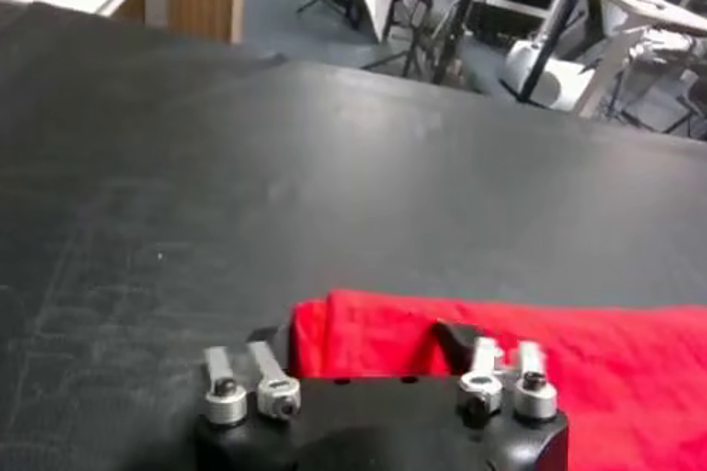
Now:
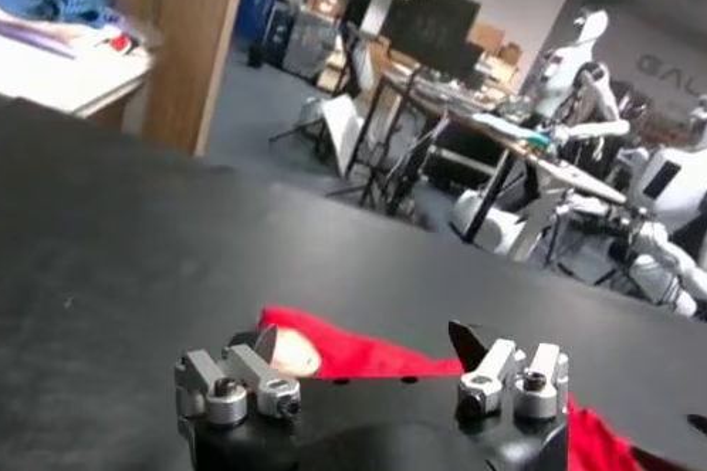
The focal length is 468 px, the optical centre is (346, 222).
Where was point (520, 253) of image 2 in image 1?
[588, 107]
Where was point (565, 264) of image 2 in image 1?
[631, 112]
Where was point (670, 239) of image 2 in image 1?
out of view
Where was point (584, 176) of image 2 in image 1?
[669, 6]
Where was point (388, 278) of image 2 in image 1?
[492, 169]
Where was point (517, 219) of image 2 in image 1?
[582, 67]
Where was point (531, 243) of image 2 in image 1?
[600, 94]
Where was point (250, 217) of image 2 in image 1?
[325, 115]
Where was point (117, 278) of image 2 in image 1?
[203, 215]
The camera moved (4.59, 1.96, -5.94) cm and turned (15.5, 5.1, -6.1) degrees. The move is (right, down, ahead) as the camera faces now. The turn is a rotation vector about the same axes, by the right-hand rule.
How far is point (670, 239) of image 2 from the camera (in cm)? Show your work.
Match in image 1: out of view, so can't triangulate
Estimated depth ≈ 181.5 cm
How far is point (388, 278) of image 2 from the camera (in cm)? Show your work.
Match in image 1: (492, 169)
Lens distortion: small
Without the rotation = (492, 169) rotated by (-15.5, -5.1, 6.1) degrees = (446, 310)
Shift in x = 446 - 388 = 58 px
Pixels from centre = 446 - 346 = 100 px
Depth = (focal length * move right - pixels from centre * move ahead) / shift = (468 * 4.59 - 100 * (-5.94)) / 58 = (2148.12 - (-594)) / 58 = 2742.12 / 58 = 47.3 cm
